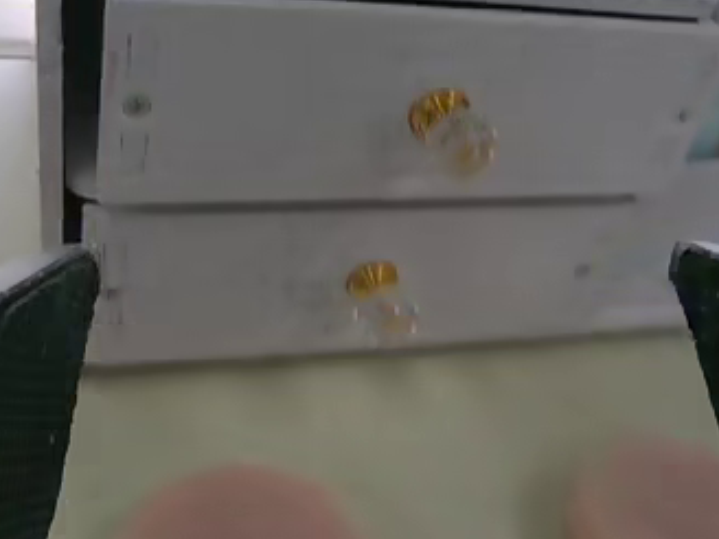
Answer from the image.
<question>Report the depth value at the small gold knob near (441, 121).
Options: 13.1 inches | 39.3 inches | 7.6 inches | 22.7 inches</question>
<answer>7.6 inches</answer>
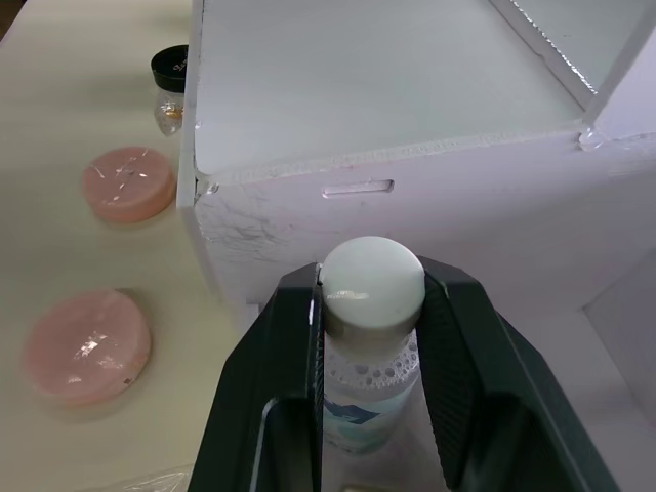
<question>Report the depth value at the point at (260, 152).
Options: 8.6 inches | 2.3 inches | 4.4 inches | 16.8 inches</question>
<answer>4.4 inches</answer>
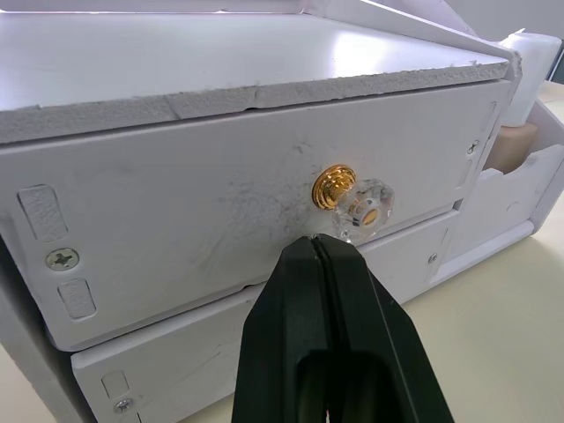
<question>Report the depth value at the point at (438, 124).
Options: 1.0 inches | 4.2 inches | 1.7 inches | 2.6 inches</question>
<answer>4.2 inches</answer>
